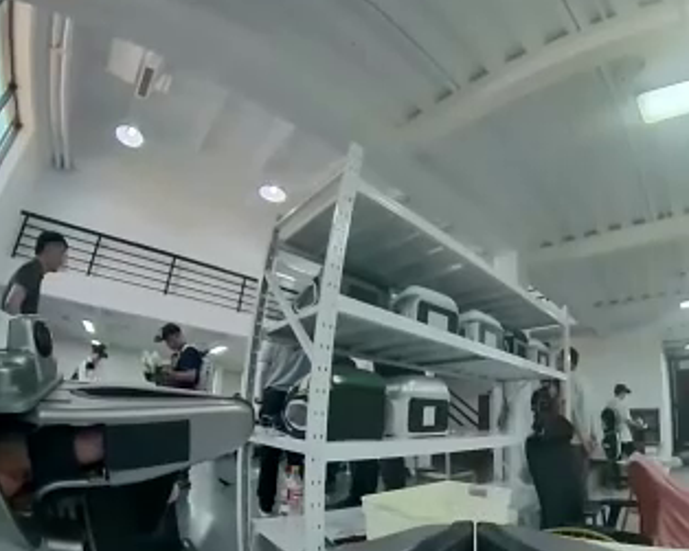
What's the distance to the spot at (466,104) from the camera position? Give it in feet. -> 5.6 ft or so.
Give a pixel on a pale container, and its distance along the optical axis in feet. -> (437,505), 2.7 ft
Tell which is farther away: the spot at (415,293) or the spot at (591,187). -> The spot at (591,187) sits farther back.
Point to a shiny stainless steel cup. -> I can't tell, because I don't see any shiny stainless steel cup.
